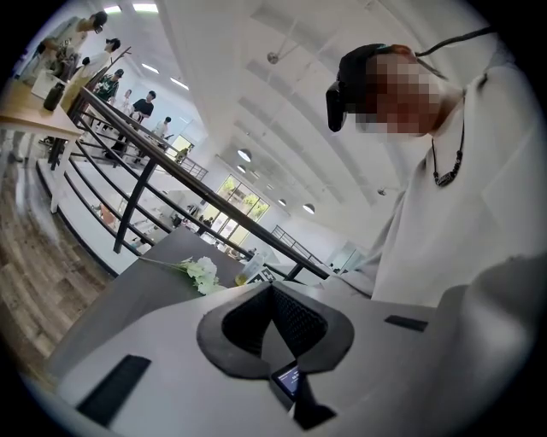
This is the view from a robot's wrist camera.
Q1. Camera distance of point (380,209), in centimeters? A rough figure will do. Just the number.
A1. 378

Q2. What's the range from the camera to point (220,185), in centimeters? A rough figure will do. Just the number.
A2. 676

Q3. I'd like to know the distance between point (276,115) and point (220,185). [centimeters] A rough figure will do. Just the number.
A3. 473

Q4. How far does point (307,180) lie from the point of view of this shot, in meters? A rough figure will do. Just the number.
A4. 5.63

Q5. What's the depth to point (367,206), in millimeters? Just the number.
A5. 4192

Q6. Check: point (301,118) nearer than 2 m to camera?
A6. No.

